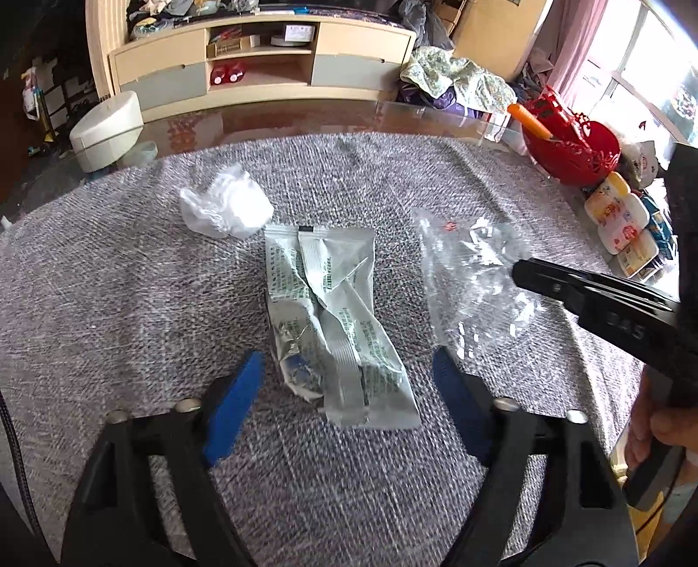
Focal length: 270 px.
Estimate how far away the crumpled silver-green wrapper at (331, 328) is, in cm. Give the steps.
True size ≈ 5.4 cm
Opposite edges: (274, 343), (375, 318)
Size in the image = √((375 - 274)² + (343 - 318)²) = 104 px
Depth = focal length × true size / size in the image = 270 × 5.4 / 104 = 14.0 cm
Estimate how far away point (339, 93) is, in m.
1.130
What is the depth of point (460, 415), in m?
0.080
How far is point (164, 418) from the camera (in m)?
0.060
